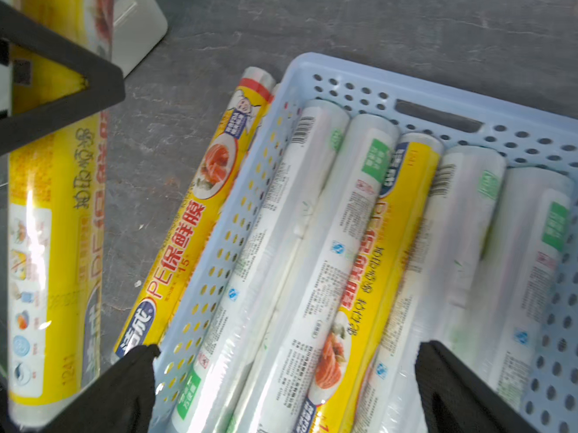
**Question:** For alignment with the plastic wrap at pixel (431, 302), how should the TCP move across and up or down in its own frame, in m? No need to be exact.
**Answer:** right by 0.11 m, down by 0.08 m

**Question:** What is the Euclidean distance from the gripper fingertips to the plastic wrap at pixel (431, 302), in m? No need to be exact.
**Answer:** 0.17 m

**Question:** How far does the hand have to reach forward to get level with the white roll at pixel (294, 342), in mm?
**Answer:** 97 mm

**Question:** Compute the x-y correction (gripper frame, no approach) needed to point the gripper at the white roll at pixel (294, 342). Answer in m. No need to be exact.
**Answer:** right by 0.01 m, down by 0.11 m

